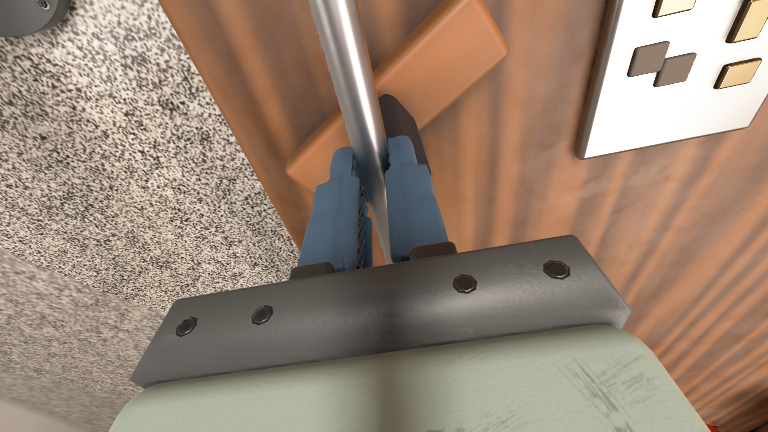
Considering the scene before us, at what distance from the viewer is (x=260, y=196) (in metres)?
1.26

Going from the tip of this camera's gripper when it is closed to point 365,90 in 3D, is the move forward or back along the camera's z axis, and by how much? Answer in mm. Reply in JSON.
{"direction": "back", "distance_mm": 38}

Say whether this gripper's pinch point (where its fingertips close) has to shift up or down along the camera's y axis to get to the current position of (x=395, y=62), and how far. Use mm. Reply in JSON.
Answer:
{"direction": "up", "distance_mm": 75}

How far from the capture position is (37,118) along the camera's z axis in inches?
40.16

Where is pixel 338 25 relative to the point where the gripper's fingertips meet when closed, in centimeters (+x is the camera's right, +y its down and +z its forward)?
(-1.1, -3.8, -5.2)

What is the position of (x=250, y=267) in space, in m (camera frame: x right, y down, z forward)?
(-0.672, 0.259, 1.538)

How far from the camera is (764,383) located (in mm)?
673

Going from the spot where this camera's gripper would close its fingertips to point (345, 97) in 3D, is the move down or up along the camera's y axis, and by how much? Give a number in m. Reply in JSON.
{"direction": "up", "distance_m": 0.020}

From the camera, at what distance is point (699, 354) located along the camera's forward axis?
56.3 cm

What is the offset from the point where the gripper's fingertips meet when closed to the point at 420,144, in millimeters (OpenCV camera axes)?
(25, -17, 26)

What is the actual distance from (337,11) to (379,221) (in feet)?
0.29

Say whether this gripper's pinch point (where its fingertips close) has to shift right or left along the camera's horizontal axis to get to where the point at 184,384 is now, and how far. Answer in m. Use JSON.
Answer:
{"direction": "left", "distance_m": 0.034}

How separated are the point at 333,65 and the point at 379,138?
0.107 ft

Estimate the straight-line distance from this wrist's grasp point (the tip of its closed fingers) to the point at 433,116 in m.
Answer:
0.09

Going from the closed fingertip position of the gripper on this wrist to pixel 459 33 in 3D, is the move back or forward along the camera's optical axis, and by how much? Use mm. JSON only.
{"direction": "forward", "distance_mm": 35}

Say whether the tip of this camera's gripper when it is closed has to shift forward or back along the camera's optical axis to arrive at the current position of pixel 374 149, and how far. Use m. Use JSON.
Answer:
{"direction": "back", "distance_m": 0.023}

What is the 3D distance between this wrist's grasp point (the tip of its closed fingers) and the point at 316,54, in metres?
0.12

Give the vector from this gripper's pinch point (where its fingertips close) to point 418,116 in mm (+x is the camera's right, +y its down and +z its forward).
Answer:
(28, -47, 67)

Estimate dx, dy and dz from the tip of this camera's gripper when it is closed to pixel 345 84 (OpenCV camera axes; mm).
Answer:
(-11, -24, -40)
